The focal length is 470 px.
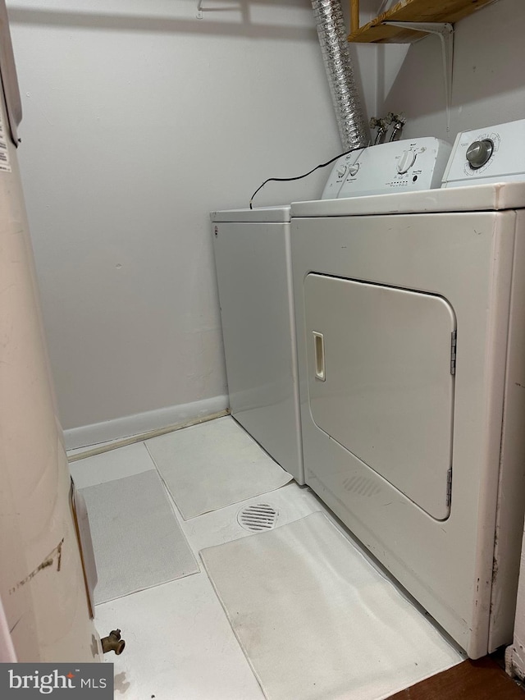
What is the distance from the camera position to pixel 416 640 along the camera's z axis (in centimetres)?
100

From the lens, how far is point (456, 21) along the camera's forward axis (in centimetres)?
162

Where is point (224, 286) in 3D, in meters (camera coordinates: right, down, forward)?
(-0.15, -0.25, 1.89)

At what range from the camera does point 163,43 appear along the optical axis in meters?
1.72

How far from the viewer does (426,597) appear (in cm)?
102

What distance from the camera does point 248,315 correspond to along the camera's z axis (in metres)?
1.70

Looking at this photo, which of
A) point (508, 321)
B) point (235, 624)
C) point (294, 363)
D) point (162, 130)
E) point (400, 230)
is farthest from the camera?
point (162, 130)

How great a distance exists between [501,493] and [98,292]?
5.03 feet

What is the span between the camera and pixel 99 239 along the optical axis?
1.80m

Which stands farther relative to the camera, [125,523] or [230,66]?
[230,66]

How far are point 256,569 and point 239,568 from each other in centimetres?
5

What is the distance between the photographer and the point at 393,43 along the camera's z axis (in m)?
1.91

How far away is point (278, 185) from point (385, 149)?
1.76 ft

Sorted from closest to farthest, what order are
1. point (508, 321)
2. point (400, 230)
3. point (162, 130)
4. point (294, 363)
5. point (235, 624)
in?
point (508, 321) < point (400, 230) < point (235, 624) < point (294, 363) < point (162, 130)

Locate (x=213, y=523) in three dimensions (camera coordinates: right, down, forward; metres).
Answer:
(-0.15, 0.52, 1.42)

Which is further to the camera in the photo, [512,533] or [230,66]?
[230,66]

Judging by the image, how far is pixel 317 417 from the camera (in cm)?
136

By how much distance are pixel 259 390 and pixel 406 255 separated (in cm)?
94

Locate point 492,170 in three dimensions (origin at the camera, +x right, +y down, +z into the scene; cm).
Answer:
(60, -47, 124)

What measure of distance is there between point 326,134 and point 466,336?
1513mm

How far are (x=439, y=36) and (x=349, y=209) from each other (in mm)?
1140

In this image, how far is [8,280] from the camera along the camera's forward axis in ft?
1.69

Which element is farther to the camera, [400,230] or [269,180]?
[269,180]
